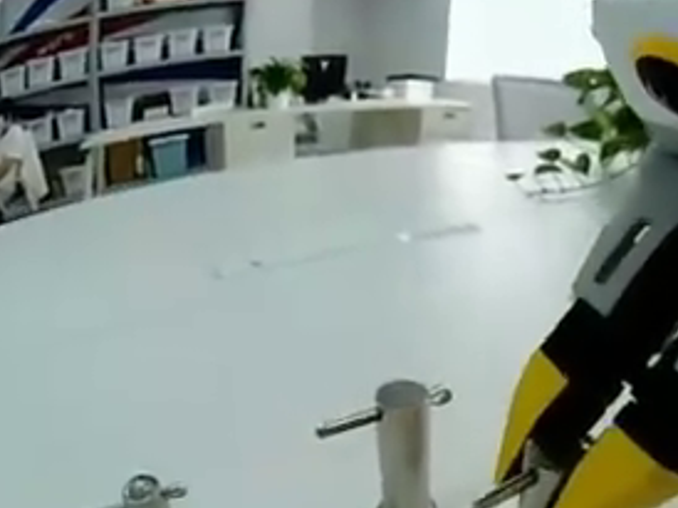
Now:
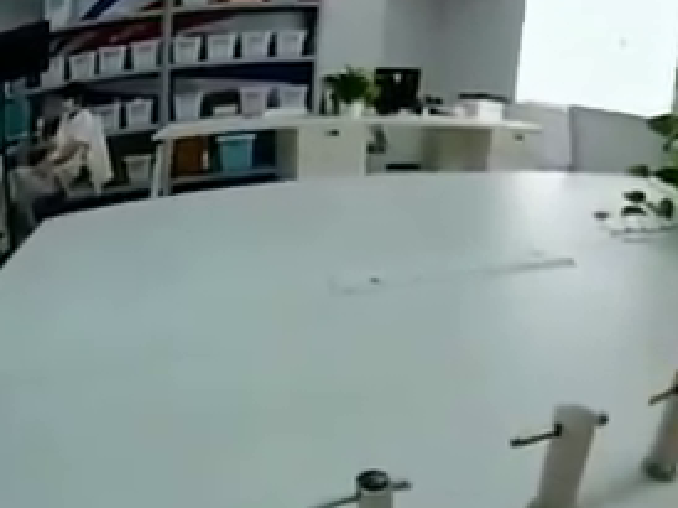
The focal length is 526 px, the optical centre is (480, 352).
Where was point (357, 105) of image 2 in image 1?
[284, 95]
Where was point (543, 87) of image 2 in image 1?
[472, 64]
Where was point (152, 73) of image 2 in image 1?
[81, 81]
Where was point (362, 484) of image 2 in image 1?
[129, 492]
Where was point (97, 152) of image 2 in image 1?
[31, 167]
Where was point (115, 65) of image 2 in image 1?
[44, 77]
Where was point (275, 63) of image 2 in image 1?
[204, 60]
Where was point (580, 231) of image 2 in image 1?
[492, 196]
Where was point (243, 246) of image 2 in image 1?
[136, 243]
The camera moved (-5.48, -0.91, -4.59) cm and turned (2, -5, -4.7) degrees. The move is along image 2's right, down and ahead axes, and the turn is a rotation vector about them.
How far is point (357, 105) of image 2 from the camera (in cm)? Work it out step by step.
Match in image 1: (284, 95)
Lens distortion: too large to triangulate
Depth ≈ 306.4 cm
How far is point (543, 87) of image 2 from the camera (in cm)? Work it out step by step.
Match in image 1: (472, 64)
Lens distortion: too large to triangulate
Depth ≈ 401.6 cm
